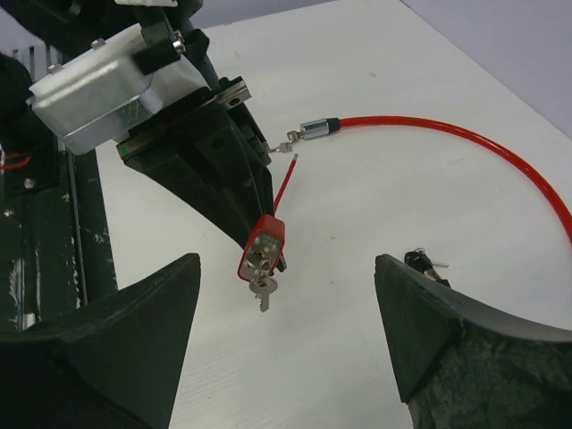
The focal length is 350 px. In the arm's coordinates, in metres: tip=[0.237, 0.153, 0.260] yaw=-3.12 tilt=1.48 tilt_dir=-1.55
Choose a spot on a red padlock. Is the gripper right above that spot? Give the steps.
Red padlock: pixel (264, 245)
Where the gripper would land: (288, 377)
Offset right in the image ≈ -0.012 m
Offset up in the image ≈ 0.028 m
Image right, in the arm's axes = (cos(yaw), sin(yaw)) = (cos(-3.12), sin(-3.12)) = (-1.000, -0.022)
Image up, in the arm's axes = (-sin(yaw), cos(yaw)) = (0.022, -1.000)
Move = offset right × image right + offset up × image up = -0.012 × (-1.000, -0.022) + 0.028 × (0.022, -1.000) = (0.013, -0.028) m
Goal = tip + move = (0.237, 0.153) + (0.013, -0.028) = (0.250, 0.125) m
Distance to move = √(0.013² + (-0.028)²) = 0.031 m
Lined up (within 0.02 m)? 0.031 ≥ 0.02, so no
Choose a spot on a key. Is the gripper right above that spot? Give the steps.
Key: pixel (266, 285)
Where the gripper would land: (288, 377)
Offset right in the image ≈ -0.012 m
Offset up in the image ≈ 0.011 m
Image right, in the arm's axes = (cos(yaw), sin(yaw)) = (cos(-3.12), sin(-3.12)) = (-1.000, -0.022)
Image up, in the arm's axes = (-sin(yaw), cos(yaw)) = (0.022, -1.000)
Move = offset right × image right + offset up × image up = -0.012 × (-1.000, -0.022) + 0.011 × (0.022, -1.000) = (0.012, -0.011) m
Goal = tip + move = (0.237, 0.153) + (0.012, -0.011) = (0.249, 0.142) m
Distance to move = √(0.012² + (-0.011)²) = 0.016 m
Lined up (within 0.02 m)? 0.016 < 0.02, so yes
